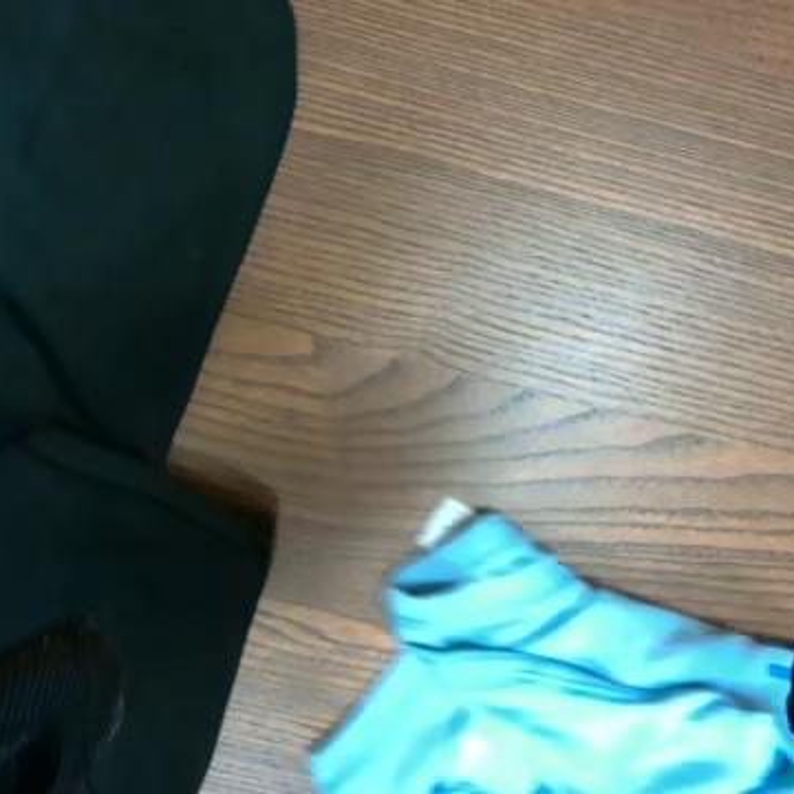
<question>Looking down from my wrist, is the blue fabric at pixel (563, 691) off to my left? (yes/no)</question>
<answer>No</answer>
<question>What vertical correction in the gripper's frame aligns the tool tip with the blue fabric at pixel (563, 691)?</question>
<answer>204 mm down</answer>
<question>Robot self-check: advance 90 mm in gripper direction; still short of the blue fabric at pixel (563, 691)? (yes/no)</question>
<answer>Yes</answer>
